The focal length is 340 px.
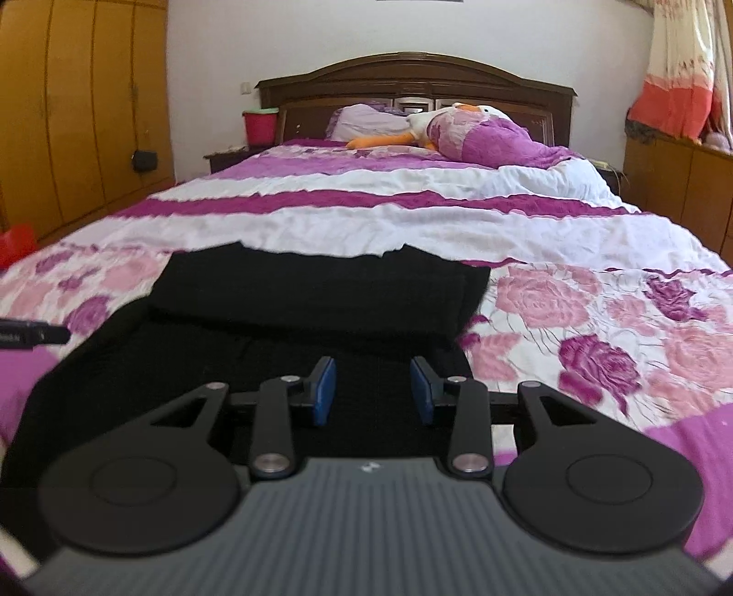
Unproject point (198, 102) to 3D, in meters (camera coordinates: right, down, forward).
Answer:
(-1.373, -1.433, 2.174)

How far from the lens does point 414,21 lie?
1.712m

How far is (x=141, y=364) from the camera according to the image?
0.258 metres

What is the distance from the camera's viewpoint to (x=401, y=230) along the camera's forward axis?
0.519 metres

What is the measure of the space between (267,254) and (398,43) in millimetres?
2044

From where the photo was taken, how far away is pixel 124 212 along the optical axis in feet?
2.751

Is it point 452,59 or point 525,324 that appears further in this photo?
point 452,59

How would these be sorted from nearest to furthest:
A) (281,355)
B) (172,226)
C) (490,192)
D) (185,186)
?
(281,355) → (172,226) → (490,192) → (185,186)

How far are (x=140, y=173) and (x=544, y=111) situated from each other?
2889 mm

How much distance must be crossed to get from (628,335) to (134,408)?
0.468 m

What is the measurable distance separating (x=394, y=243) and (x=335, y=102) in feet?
6.103

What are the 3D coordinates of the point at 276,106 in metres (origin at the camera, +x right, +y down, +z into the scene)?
(-0.656, -1.224, 2.082)

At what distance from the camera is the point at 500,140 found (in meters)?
0.999

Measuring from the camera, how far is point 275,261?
443 mm

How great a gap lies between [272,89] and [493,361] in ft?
7.836

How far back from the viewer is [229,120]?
2.217 m

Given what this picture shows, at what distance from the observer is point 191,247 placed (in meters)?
0.511

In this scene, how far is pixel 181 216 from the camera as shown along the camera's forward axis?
695 millimetres

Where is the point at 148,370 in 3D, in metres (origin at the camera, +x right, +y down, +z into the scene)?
(-0.200, 0.078, 0.252)

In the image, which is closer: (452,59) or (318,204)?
(318,204)

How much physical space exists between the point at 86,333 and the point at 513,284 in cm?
50.8

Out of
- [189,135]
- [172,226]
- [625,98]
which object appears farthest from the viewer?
[189,135]

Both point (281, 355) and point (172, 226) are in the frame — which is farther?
point (172, 226)
